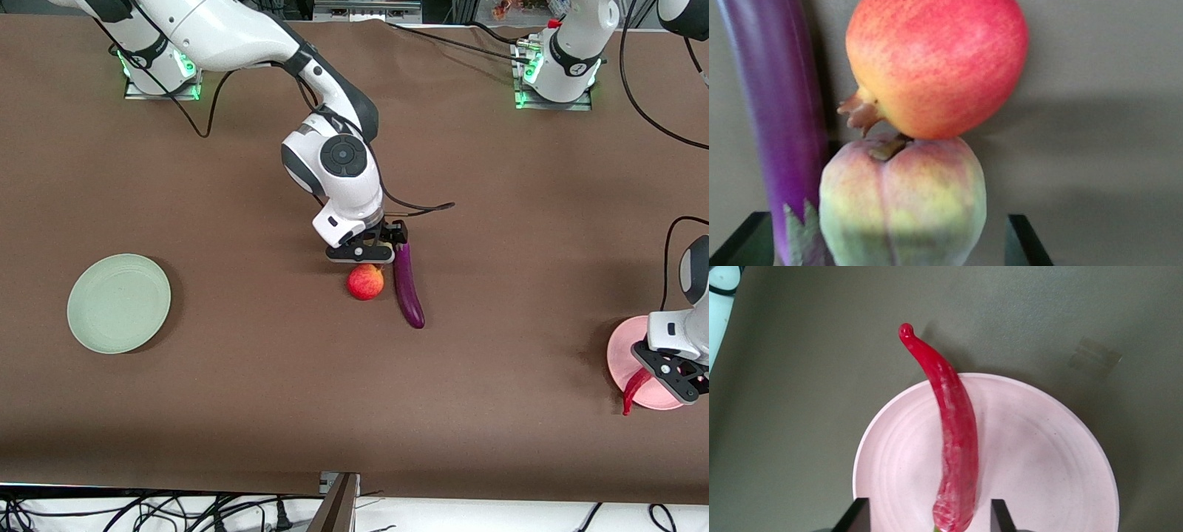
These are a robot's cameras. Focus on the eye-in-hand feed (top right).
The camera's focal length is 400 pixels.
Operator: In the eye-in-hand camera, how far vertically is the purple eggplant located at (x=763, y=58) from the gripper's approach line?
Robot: 6.7 centimetres up
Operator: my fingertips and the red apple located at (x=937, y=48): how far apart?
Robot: roughly 7.7 centimetres
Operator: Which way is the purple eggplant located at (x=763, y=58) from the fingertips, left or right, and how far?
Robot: 6.3 centimetres to the left
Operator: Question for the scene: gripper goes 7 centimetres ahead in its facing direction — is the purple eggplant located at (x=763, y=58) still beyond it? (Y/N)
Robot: N
